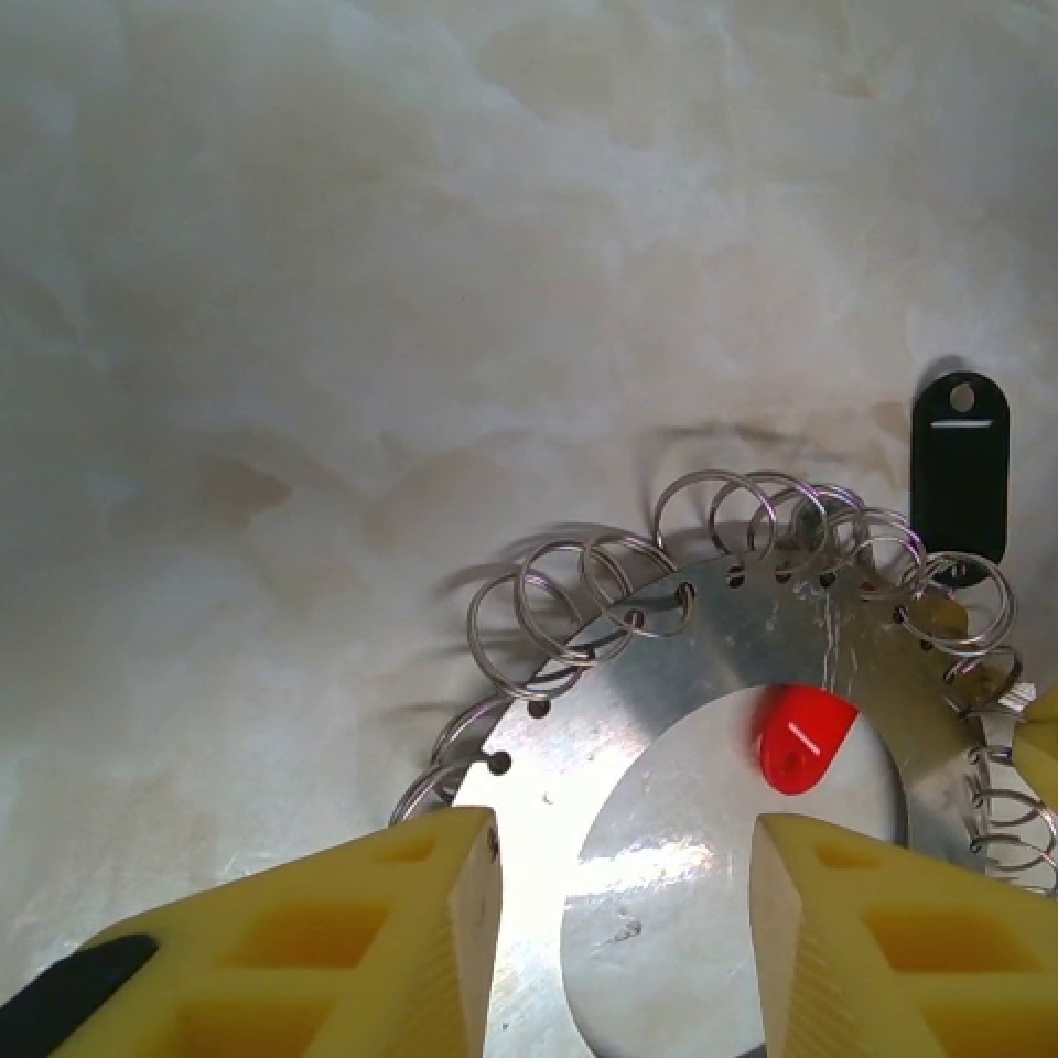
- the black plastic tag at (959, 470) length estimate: 4.1 cm
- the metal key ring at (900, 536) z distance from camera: 19.5 cm
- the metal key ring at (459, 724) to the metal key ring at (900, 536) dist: 10.7 cm
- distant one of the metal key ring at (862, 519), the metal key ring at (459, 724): The metal key ring at (862, 519)
